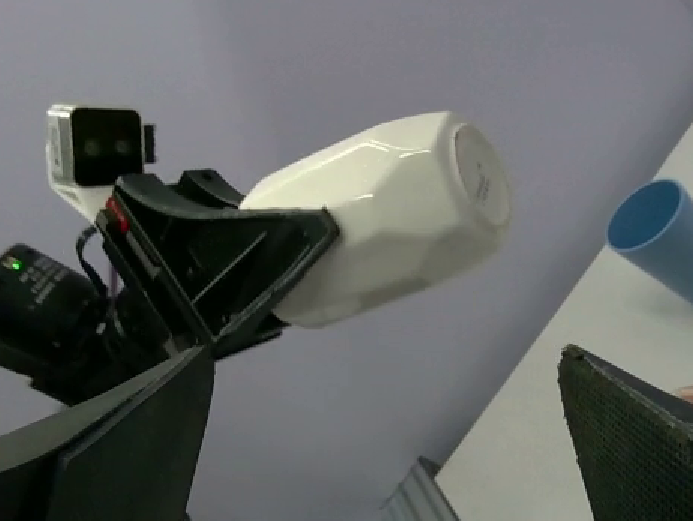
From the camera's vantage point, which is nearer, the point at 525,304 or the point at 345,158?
the point at 345,158

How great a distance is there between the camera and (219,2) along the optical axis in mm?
688

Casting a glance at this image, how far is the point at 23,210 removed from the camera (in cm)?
69.3

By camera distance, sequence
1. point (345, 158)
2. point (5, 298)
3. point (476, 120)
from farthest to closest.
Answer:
point (476, 120) > point (5, 298) > point (345, 158)

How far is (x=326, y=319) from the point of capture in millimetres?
291

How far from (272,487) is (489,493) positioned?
0.981 ft

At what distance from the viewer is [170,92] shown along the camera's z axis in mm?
697

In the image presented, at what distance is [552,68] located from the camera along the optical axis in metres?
0.774

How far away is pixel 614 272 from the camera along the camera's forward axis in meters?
0.739

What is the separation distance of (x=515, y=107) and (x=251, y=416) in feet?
1.766

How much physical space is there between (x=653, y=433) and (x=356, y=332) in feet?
2.299

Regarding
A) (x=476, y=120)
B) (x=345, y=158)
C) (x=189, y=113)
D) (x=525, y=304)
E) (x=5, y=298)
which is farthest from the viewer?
(x=525, y=304)

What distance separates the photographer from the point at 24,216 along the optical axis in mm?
694

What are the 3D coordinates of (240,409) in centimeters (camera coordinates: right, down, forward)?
(-13.7, 19.5, 77.9)

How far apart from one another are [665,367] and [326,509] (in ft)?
1.633

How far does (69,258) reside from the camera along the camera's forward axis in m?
0.709

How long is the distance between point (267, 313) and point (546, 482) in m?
0.489

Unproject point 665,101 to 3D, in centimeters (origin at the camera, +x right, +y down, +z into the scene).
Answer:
(45.5, -22.7, 81.3)

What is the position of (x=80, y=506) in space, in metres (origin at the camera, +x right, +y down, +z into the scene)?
(-0.040, 0.037, 0.089)

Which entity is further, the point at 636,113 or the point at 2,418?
the point at 636,113

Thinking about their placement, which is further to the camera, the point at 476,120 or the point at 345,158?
the point at 476,120

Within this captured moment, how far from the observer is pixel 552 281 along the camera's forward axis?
0.830 metres

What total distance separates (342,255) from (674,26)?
774 mm
